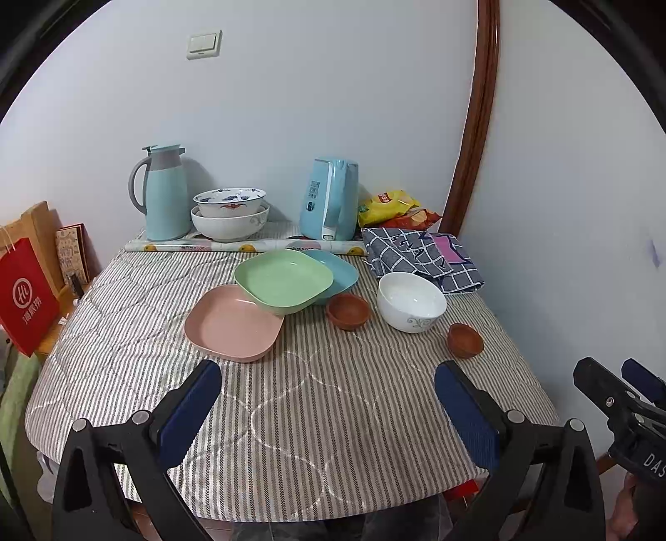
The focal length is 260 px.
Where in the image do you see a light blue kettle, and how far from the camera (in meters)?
(331, 200), 0.500 meters

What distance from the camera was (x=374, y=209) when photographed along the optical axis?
647 millimetres

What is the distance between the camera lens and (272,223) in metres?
0.684

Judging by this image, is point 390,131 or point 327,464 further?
point 390,131

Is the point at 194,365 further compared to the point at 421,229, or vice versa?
the point at 421,229

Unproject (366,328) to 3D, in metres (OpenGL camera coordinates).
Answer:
(0.060, -0.064, -0.412)

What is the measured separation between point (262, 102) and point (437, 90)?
502 mm

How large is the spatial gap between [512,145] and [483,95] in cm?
20.0

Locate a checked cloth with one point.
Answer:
(420,258)

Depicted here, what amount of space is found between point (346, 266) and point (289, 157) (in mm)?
355

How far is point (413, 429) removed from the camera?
0.277m

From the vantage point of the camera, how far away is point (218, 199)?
0.601 metres

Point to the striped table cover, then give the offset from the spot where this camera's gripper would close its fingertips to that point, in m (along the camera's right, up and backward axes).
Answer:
(316, 416), offset (-0.015, -0.117, -0.148)

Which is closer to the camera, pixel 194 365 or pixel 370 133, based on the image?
pixel 194 365

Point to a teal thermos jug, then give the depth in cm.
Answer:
[164, 196], 48.1 cm

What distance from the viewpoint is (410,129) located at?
607 millimetres

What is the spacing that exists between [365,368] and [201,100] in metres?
0.721

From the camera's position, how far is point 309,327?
1.306 feet

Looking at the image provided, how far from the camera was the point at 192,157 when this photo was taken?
551 mm

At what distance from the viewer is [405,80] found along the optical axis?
20.23 inches

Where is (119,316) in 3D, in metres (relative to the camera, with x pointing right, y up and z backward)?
(-0.366, -0.048, -0.335)
